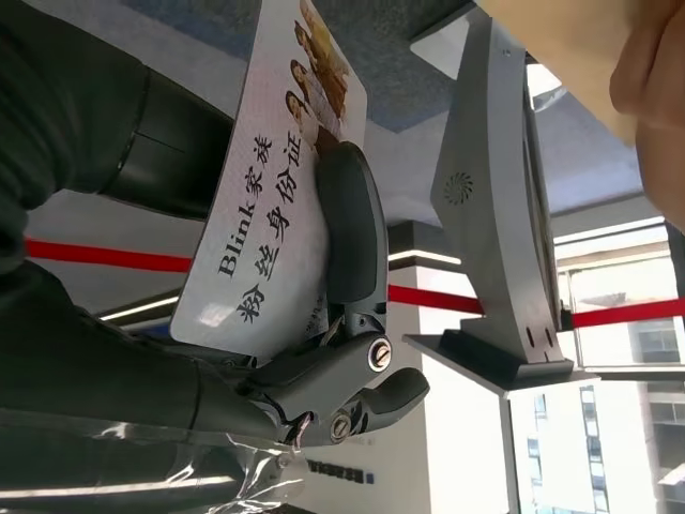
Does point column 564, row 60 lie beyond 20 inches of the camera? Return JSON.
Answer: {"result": false}
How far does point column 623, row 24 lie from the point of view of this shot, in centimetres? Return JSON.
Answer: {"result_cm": 30}
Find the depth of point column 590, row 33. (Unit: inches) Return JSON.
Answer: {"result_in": 12}
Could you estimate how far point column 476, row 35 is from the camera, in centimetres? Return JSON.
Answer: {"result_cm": 129}
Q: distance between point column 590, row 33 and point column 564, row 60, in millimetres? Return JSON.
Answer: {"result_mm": 29}
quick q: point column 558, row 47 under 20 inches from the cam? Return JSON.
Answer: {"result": true}
